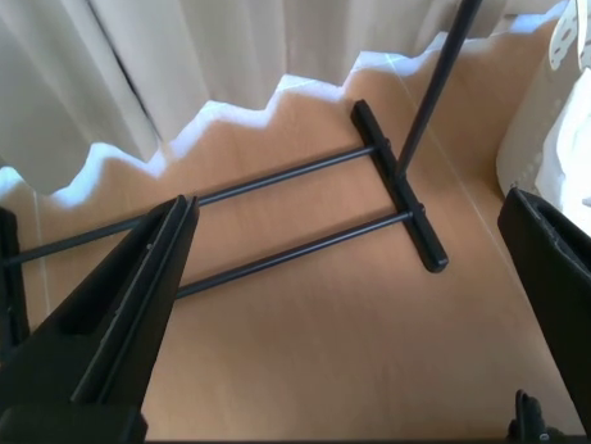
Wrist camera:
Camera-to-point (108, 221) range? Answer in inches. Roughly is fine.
33
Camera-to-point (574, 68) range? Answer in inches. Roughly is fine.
21
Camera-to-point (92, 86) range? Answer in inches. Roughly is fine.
28
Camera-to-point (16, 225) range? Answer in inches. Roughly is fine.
33
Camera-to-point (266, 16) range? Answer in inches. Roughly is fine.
30
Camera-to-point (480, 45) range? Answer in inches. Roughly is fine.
41
